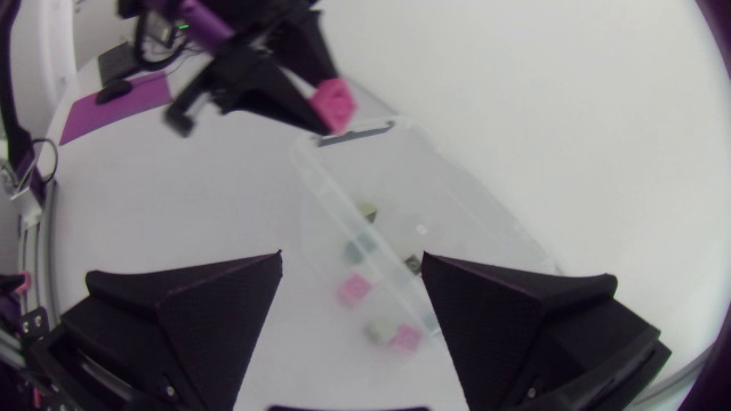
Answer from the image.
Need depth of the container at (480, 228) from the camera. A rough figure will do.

Approx. 12 inches.

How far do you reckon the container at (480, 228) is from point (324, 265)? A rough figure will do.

Approx. 8 inches.

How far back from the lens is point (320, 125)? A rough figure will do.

Approx. 7 inches.

